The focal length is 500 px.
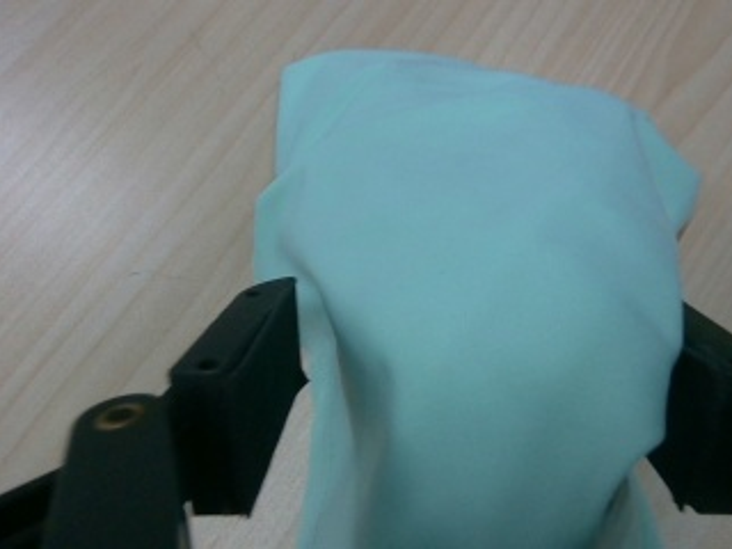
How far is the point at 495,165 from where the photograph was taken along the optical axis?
9.0 centimetres

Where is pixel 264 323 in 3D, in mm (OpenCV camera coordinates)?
(-16, 8, 83)

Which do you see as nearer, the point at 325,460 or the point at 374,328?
the point at 374,328

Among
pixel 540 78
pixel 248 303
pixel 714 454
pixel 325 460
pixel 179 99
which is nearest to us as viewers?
pixel 714 454

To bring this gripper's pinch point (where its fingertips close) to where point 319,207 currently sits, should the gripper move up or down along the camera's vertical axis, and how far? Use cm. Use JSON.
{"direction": "up", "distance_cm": 2.1}

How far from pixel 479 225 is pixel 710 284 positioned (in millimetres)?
103

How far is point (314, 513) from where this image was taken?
0.401ft

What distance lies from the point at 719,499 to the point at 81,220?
7.91 inches

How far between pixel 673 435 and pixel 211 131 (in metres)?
0.175

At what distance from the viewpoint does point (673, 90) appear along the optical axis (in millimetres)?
162

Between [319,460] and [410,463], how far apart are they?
0.229ft

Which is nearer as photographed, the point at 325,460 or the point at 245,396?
the point at 245,396

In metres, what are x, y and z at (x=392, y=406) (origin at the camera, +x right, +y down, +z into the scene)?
(0.004, 0.019, 0.072)

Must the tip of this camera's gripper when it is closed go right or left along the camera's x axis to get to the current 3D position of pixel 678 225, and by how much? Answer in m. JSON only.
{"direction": "right", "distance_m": 0.078}

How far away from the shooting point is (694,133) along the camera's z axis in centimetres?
15.5

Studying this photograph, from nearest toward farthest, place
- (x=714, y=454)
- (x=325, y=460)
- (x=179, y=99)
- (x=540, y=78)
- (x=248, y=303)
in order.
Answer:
(x=714, y=454) → (x=248, y=303) → (x=325, y=460) → (x=540, y=78) → (x=179, y=99)

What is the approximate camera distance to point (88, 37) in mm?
218

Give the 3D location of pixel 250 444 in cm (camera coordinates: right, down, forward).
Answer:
(-1.7, 2.6, 7.6)

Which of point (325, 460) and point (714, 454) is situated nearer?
point (714, 454)

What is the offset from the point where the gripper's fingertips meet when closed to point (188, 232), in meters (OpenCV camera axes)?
(-0.080, -0.022, 0.065)

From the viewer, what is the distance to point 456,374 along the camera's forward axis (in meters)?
0.069

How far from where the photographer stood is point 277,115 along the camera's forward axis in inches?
7.17

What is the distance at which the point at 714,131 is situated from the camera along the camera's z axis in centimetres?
15.4

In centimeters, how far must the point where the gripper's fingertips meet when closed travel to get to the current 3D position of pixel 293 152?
8.6

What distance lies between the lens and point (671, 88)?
16.2 centimetres

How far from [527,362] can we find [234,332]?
44 mm

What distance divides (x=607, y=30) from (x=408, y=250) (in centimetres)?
14.9
